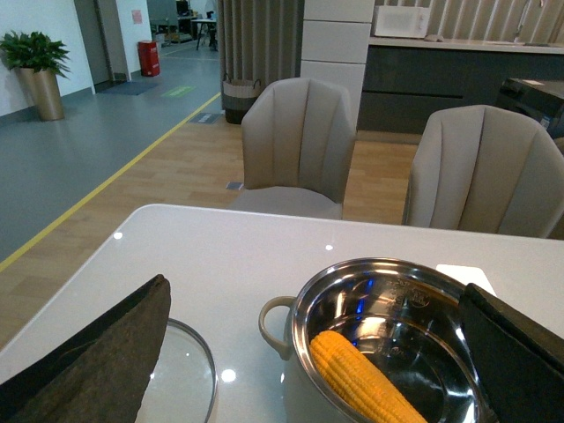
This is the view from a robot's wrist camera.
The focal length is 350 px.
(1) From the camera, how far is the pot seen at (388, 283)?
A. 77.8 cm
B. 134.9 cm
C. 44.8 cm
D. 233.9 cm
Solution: C.
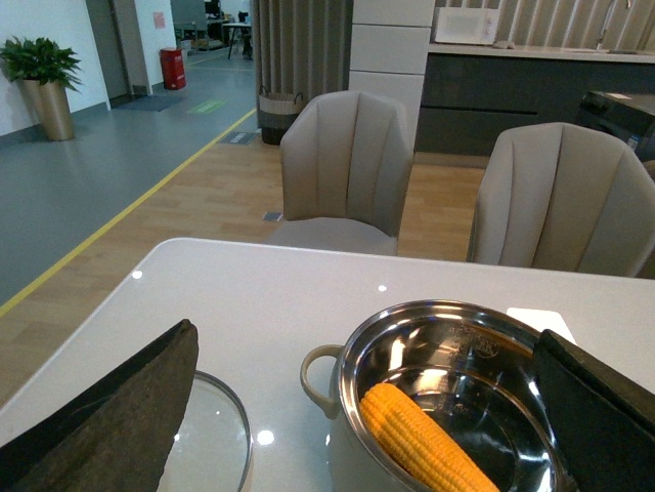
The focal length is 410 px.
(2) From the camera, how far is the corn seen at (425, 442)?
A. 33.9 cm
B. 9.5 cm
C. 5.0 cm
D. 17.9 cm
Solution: A.
